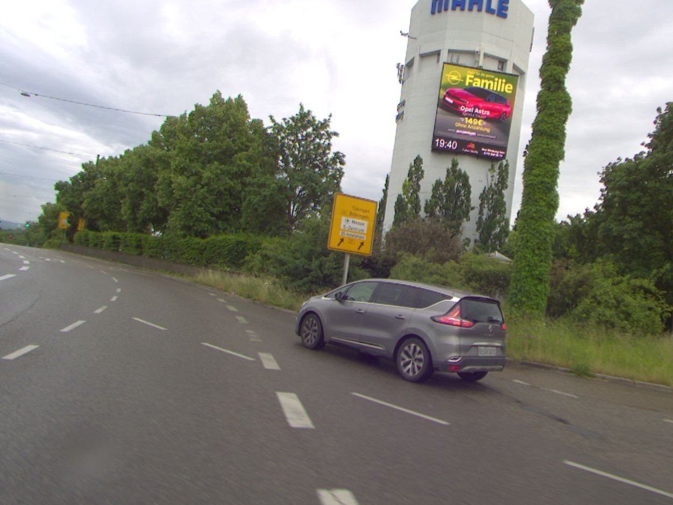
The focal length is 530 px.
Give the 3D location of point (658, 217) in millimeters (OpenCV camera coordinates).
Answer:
(18591, -1963, 28883)

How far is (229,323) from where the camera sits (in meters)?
13.9

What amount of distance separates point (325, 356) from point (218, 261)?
24774 millimetres

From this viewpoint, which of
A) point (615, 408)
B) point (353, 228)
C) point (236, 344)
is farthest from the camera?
point (353, 228)

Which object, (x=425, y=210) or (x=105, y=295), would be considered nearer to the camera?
(x=105, y=295)

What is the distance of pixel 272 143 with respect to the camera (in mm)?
33434

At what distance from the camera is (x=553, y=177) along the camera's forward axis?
56.0 ft

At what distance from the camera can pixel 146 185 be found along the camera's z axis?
155 ft

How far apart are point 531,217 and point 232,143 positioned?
1113 inches

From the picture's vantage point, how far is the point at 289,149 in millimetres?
36734

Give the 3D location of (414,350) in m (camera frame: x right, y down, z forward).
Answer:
(1.34, 1.62, 8.97)

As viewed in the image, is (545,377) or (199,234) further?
(199,234)

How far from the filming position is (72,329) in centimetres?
992

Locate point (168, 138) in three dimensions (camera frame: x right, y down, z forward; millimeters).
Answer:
(-14422, -9462, 48595)

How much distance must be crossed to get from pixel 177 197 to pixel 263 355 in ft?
99.3

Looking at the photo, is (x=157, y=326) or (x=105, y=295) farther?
(x=105, y=295)

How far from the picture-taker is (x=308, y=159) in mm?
34848

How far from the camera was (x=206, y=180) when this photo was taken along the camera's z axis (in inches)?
1500

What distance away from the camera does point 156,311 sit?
14.1 m

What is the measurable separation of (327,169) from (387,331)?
27.3m

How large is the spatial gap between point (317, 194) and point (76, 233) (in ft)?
125

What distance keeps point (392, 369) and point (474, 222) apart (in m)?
51.2

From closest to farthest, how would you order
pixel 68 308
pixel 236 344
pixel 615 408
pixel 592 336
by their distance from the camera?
pixel 615 408 < pixel 236 344 < pixel 68 308 < pixel 592 336
